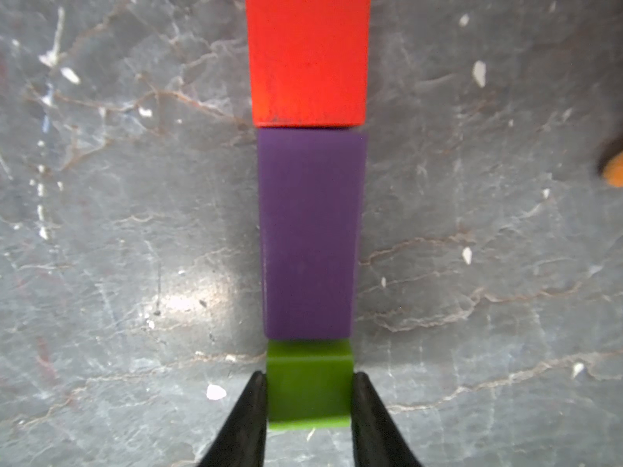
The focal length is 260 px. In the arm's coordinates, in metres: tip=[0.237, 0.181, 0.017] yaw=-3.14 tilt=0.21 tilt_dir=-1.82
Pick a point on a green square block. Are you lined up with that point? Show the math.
Green square block: at (308, 384)
Where the gripper would land: (317, 383)
Error right in the picture ≈ -0.004 m
Error up in the picture ≈ 0.006 m
Picture right, in the arm's axes = (cos(yaw), sin(yaw)) = (cos(-3.14), sin(-3.14)) = (-1.000, -0.002)
Picture up, in the arm's axes = (-sin(yaw), cos(yaw)) = (0.002, -1.000)
Move = error right * picture right + error up * picture up = -0.004 * (-1.000, -0.002) + 0.006 * (0.002, -1.000) = (0.004, -0.006) m
New position = tip + move = (0.237, 0.181) + (0.004, -0.006) = (0.241, 0.175) m
Distance to move = sqrt(0.004^2 + (-0.006)^2) = 0.007 m
Lined up (within 0.02 m)? 0.007 < 0.02, so yes
